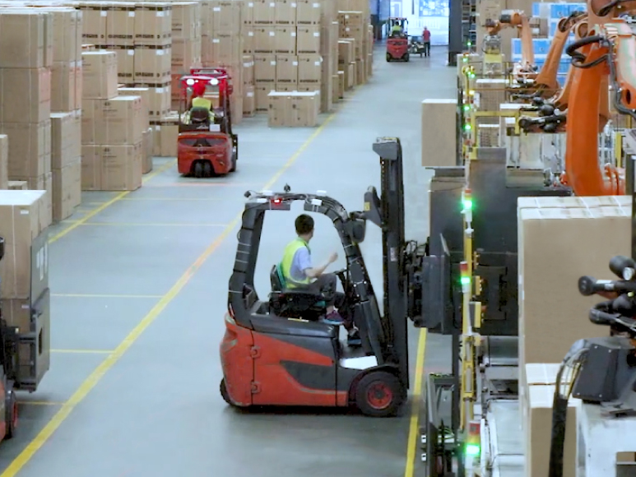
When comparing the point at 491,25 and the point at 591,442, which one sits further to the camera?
the point at 491,25

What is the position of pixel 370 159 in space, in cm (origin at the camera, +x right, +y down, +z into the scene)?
(106, -158, 2840)

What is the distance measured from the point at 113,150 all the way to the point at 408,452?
14354 mm

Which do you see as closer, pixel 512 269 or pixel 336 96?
pixel 512 269

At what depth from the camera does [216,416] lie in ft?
39.3

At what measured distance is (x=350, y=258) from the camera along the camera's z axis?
39.0ft

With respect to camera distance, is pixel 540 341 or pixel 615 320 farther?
pixel 540 341

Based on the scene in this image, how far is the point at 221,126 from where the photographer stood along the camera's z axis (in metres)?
27.0

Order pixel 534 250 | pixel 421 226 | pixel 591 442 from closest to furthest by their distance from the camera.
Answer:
pixel 591 442
pixel 534 250
pixel 421 226

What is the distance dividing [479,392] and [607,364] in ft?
8.21

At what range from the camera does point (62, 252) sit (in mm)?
19108

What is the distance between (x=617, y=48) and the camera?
29.5 ft

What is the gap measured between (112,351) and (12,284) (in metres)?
2.16

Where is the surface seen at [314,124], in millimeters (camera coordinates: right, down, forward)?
(-82, -2840, 35173)

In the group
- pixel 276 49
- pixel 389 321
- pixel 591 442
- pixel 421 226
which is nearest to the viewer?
pixel 591 442

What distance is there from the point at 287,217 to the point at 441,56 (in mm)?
42230

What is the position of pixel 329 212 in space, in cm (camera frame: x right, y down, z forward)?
(10, -22, 1201)

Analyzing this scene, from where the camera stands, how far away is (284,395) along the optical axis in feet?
39.1

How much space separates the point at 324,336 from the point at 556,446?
7.15 meters

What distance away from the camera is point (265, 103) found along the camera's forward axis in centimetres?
3896

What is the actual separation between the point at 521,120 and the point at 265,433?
10.8ft

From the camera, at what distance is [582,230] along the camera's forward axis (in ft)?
20.3

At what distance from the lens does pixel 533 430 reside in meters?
5.41
